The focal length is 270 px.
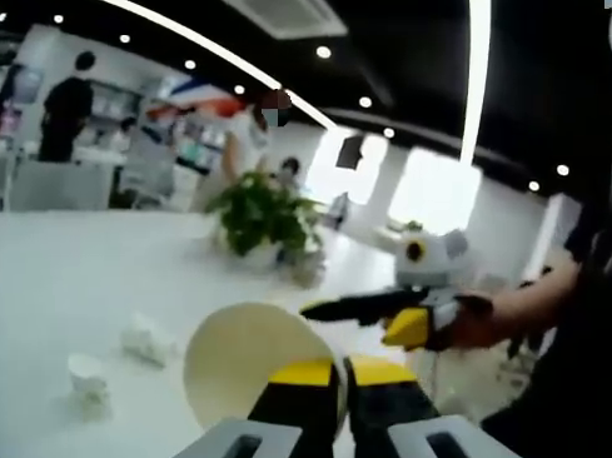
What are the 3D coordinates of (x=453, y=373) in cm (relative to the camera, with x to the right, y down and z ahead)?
(123.7, 123.6, 177.4)

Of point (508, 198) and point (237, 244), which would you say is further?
point (508, 198)

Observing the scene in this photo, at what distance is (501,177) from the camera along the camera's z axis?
409.0cm

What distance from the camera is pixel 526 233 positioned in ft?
12.411

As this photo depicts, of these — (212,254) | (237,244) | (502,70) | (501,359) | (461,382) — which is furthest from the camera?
(501,359)

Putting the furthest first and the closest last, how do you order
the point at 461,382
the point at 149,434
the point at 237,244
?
1. the point at 461,382
2. the point at 237,244
3. the point at 149,434

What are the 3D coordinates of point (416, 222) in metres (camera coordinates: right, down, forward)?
(1.909, -0.133, 4.359)

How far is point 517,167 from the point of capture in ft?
11.650

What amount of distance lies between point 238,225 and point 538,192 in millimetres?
5567

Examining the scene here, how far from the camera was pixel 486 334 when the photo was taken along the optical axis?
9.58 inches

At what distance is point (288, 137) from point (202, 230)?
5.428 metres

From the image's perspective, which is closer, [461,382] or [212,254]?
[212,254]

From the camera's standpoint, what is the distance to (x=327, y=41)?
2.860 metres

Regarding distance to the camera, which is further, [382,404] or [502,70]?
[502,70]

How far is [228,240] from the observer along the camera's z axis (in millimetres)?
840

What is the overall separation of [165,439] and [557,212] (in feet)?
17.482

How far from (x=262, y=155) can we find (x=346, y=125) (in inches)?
174.50

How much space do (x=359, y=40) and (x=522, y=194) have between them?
4.076 m

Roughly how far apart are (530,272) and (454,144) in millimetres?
2734

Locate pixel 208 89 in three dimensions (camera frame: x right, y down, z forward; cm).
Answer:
(-215.6, -297.9, 488.4)

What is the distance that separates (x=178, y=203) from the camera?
2461 millimetres

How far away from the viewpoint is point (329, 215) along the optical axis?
2.639 m

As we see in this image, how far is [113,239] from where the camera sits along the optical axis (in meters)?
0.706
